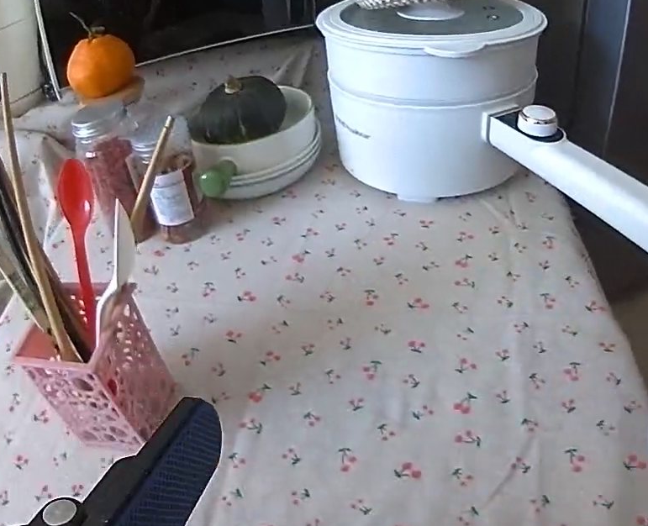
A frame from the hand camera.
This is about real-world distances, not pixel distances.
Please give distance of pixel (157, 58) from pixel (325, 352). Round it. 19 in.
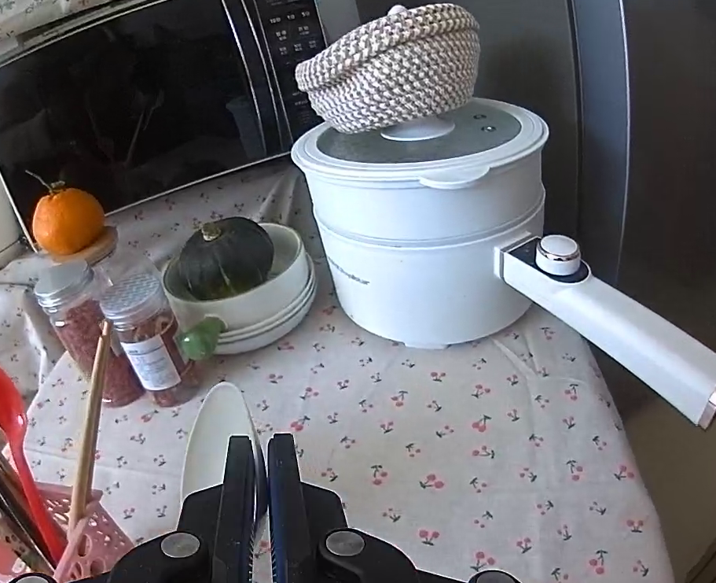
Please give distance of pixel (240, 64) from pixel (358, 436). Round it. 17 in.
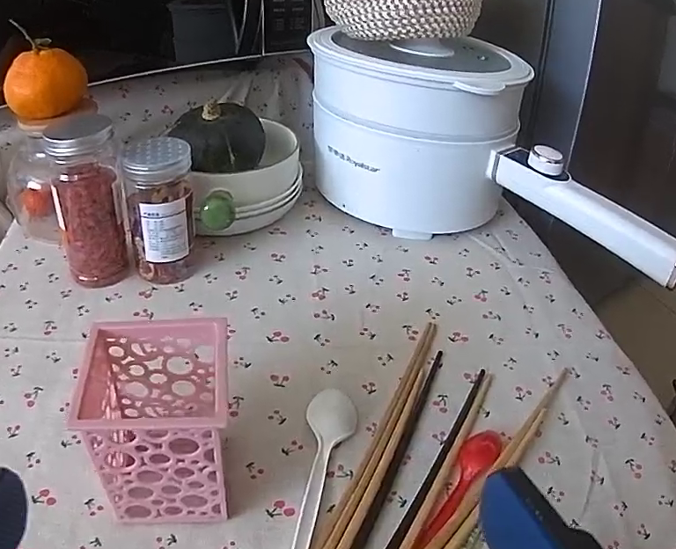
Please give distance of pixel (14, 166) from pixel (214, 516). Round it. 16 in.
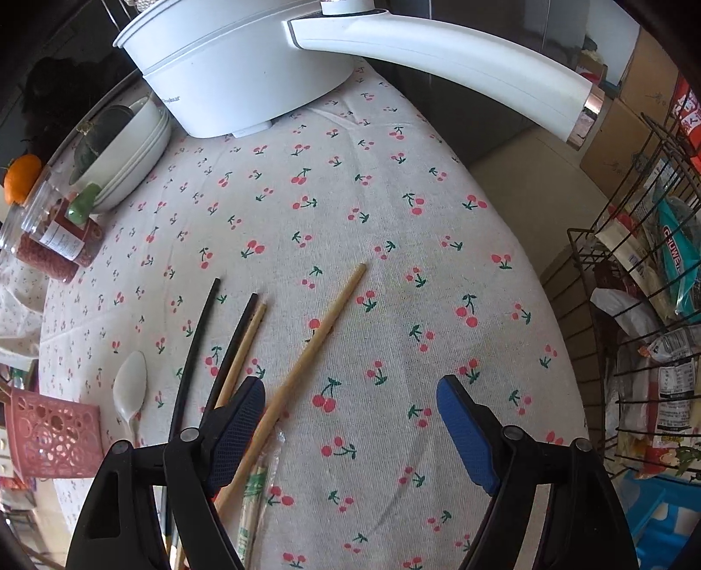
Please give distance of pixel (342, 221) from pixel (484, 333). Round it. 4 in.
